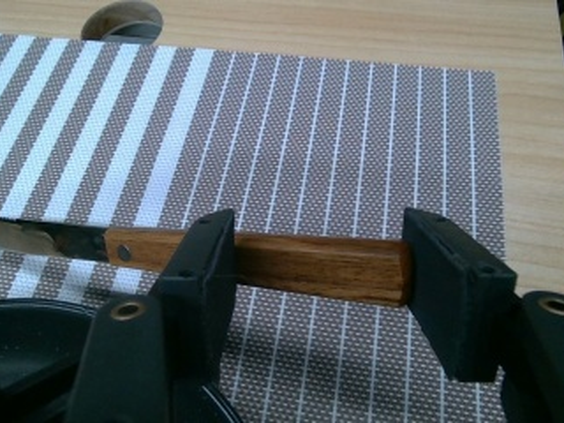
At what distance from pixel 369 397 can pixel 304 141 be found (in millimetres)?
116

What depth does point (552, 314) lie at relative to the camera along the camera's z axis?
2.49 inches

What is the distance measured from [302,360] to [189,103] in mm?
140

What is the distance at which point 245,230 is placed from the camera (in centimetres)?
17.1

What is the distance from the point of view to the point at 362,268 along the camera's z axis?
3.62 inches

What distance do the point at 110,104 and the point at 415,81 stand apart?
0.534 ft

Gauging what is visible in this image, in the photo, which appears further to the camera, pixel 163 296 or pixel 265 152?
pixel 265 152

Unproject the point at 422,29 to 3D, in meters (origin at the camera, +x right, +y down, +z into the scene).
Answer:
(0.079, -0.104, 0.215)

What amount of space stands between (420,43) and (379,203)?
103 millimetres

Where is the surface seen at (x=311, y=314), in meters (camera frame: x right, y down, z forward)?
(0.012, 0.041, 0.154)

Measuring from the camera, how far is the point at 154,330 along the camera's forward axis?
6.0cm

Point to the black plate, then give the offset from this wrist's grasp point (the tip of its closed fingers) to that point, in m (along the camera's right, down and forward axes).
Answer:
(4, 325), offset (-0.111, 0.035, 0.027)

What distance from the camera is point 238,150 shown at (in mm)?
189

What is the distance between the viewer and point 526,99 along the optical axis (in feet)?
0.62

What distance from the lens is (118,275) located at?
6.58 inches

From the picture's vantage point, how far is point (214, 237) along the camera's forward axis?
0.09 meters

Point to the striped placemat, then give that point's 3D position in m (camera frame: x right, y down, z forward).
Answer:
[311, 115], at (0.015, -0.049, 0.195)

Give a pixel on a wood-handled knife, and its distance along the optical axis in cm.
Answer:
[302,265], 9.7 cm

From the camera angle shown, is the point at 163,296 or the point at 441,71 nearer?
the point at 163,296

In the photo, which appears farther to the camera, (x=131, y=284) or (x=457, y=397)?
(x=131, y=284)
